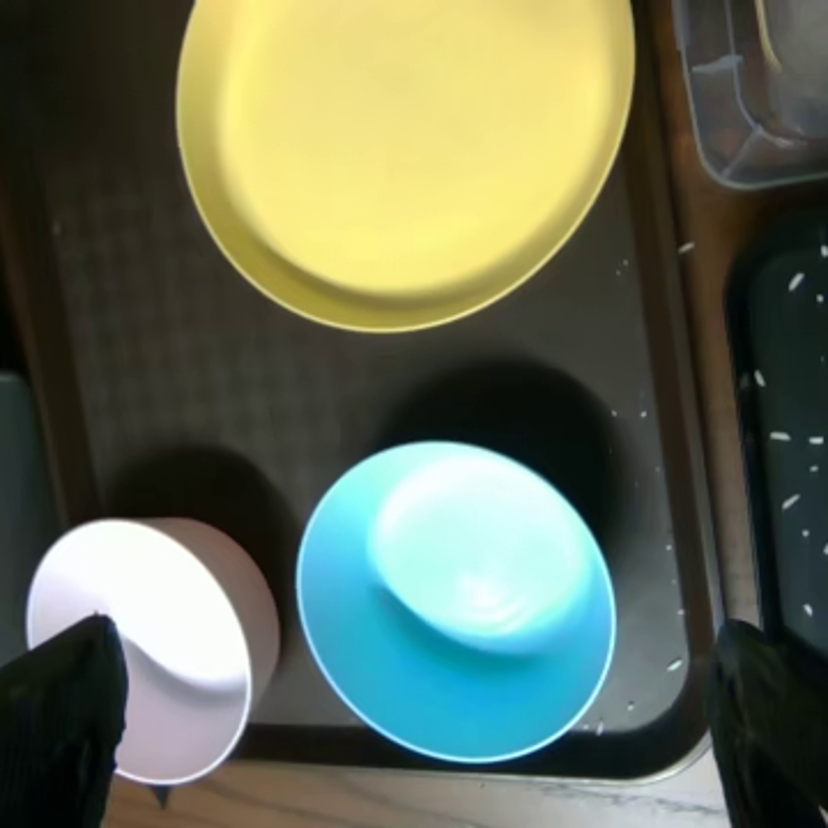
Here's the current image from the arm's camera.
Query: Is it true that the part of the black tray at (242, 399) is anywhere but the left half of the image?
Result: no
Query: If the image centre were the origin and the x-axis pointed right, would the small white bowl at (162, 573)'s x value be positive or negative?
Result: negative
